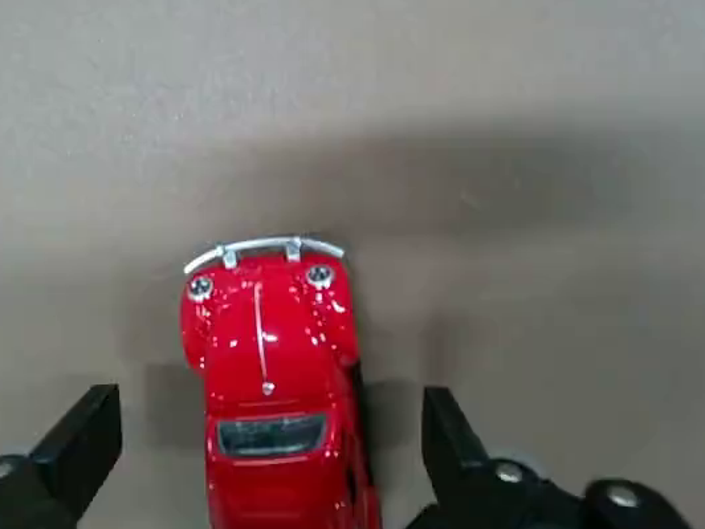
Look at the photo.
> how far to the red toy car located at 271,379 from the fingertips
About 3.7 cm
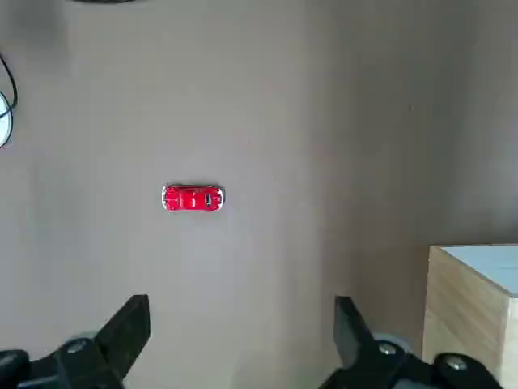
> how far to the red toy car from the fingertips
About 44.4 cm
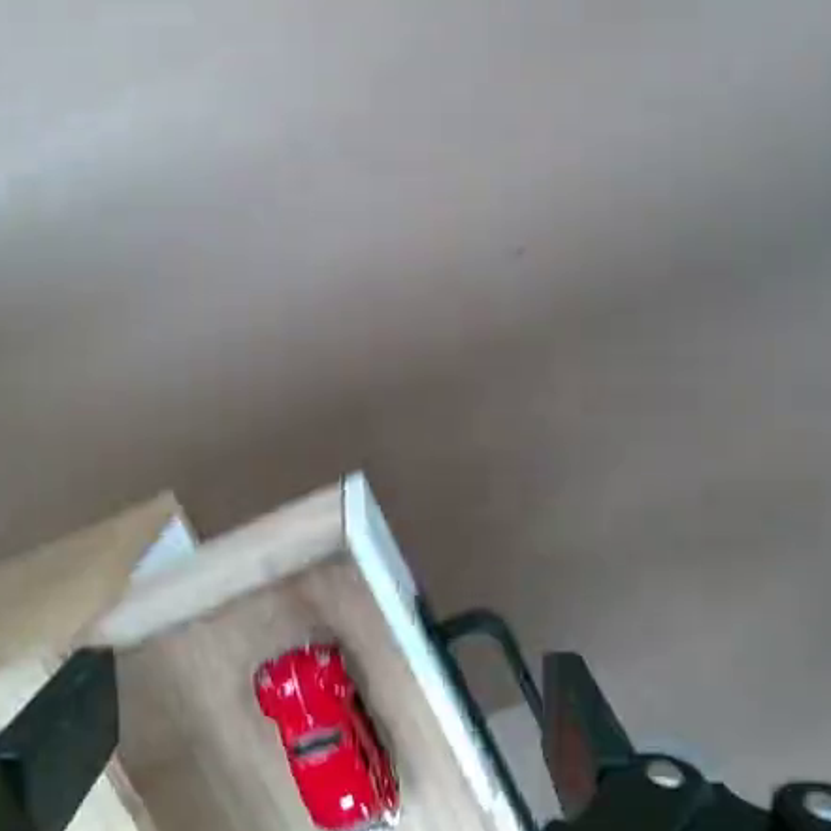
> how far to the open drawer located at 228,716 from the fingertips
About 25.8 cm
